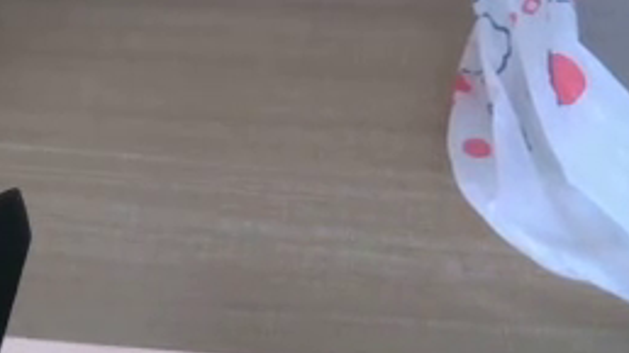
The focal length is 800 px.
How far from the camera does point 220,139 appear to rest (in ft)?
1.610

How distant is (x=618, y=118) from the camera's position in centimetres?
39.5

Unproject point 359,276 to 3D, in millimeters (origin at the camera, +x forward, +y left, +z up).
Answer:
(437, -23, -54)

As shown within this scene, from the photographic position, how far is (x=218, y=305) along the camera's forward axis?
0.419 m

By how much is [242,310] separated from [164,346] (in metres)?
0.044

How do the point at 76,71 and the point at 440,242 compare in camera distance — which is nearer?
the point at 440,242

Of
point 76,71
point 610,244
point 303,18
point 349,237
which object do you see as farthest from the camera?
point 303,18

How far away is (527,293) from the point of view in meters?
0.438

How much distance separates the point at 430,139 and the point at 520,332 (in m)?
0.134

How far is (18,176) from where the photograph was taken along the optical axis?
46.3 centimetres

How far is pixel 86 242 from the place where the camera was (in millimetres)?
438

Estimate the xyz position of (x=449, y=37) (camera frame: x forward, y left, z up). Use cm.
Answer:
(56.3, -8.9, 9.1)

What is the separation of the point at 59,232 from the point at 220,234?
89 mm

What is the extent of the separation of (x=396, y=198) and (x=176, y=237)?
0.127m

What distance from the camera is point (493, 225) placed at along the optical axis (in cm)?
42.8

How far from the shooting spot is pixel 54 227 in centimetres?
44.2

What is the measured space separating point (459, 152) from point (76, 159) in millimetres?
219

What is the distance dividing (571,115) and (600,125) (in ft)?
0.054

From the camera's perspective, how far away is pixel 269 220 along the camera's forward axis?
0.456 m

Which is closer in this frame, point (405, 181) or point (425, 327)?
point (425, 327)

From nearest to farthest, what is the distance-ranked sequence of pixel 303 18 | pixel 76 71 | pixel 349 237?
1. pixel 349 237
2. pixel 76 71
3. pixel 303 18

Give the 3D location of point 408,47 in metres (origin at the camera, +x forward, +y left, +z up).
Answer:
(0.555, -0.060, 0.084)
